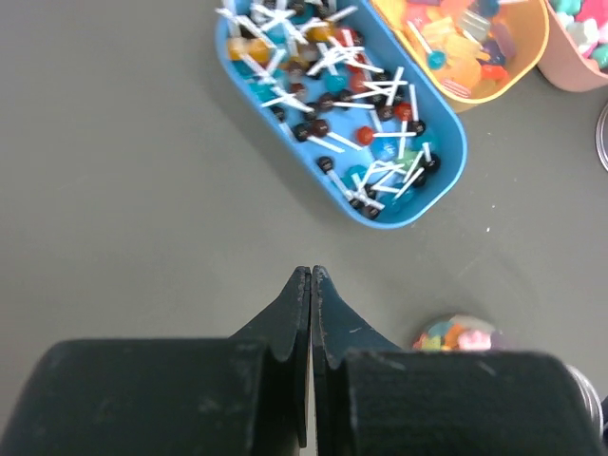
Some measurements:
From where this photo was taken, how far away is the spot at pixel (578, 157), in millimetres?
Approximately 318 millimetres.

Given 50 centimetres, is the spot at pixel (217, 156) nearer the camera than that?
Yes.

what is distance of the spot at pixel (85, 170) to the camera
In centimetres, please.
Approximately 27.1 centimetres.

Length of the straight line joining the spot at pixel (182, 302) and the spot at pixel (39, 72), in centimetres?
Approximately 19.6 centimetres.

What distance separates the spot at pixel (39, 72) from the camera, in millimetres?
Approximately 264 millimetres.

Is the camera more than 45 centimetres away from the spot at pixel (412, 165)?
No.

